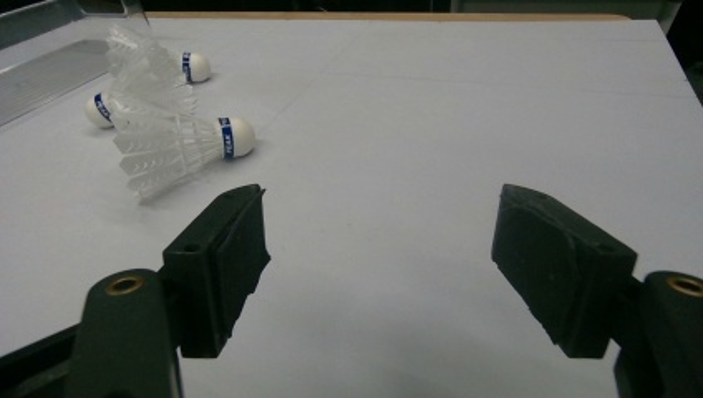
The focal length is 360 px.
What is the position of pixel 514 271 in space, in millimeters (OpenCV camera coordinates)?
(41, 18, 90)

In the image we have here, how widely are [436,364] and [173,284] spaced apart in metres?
0.101

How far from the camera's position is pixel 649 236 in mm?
166

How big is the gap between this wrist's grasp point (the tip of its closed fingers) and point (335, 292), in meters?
0.059

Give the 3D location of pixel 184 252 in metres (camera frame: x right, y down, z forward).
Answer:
(-0.031, 0.010, 0.066)

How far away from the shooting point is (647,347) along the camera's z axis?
62mm

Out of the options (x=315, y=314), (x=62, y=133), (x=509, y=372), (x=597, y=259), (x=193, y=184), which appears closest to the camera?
(x=597, y=259)

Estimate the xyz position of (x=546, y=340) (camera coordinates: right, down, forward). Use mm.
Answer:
(73, 53, 134)

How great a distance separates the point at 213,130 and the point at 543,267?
0.200 meters

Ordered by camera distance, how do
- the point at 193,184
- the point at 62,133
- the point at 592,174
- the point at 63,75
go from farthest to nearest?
the point at 63,75 > the point at 62,133 > the point at 193,184 > the point at 592,174

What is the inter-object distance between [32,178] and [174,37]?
0.962 feet

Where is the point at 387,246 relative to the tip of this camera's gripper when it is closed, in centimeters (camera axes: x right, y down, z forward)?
(0.9, 1.6, 6.2)

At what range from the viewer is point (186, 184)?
0.741 feet

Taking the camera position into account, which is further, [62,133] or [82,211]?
[62,133]

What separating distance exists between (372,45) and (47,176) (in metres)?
0.303

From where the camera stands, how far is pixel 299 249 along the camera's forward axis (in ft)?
0.583

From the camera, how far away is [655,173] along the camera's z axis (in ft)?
0.649

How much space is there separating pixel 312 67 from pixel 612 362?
317mm

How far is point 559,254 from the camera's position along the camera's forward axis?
0.246ft

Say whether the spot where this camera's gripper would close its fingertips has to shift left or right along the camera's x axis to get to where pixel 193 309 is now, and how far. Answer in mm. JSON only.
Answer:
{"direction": "left", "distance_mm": 39}

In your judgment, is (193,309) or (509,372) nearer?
(193,309)

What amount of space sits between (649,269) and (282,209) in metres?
0.174

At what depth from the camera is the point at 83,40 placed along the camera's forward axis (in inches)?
19.51

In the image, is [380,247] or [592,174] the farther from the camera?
[592,174]

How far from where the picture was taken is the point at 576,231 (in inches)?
2.87

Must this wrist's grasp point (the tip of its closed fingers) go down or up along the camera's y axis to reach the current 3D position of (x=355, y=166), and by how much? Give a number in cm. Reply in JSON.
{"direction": "up", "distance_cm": 2.6}

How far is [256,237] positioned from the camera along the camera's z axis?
0.093 meters
